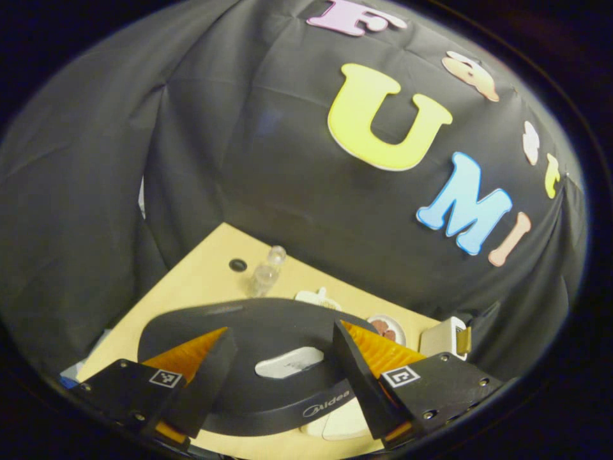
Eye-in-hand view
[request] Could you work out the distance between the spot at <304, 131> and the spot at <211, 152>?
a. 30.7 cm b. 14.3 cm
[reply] a
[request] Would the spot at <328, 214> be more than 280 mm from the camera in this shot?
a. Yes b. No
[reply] a
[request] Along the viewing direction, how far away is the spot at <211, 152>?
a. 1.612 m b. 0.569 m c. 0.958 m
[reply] b
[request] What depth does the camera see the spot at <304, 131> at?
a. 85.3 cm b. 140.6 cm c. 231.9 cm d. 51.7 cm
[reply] d
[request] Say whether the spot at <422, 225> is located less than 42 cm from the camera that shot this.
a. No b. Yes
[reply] a
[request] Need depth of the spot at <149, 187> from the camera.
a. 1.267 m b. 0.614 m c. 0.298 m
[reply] b
